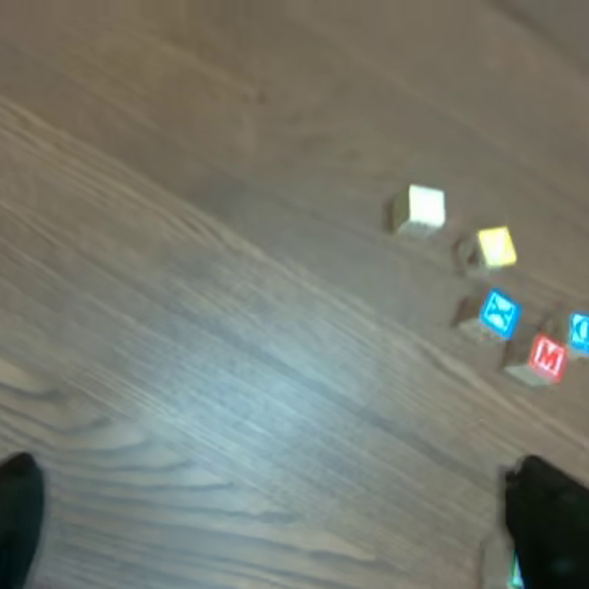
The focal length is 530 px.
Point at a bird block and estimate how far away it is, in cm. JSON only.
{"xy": [421, 203], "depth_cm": 41.9}
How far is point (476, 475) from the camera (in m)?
0.411
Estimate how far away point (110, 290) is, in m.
0.370
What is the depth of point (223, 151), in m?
0.420
